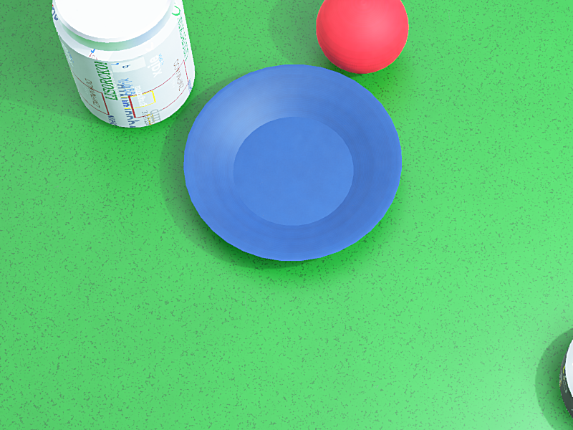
Could you estimate how far the plate near [292, 162] is from the camera?
971 mm
How far is the point at [50, 27] from me, looking through this camera?
1028 mm
Between the plate near [292, 162] and the ball near [362, 33], how far is it?
104 mm
Give me the depth of the ball near [362, 33].
948 mm
how far between the point at [537, 16] and the point at [526, 19]
9 mm
i need the depth for the point at [526, 19]
1017 mm
Give me the direct distance from the point at [321, 189] to the point at [76, 33].
205 mm
The point at [66, 273] is how far from the point at [50, 27]?
201 mm
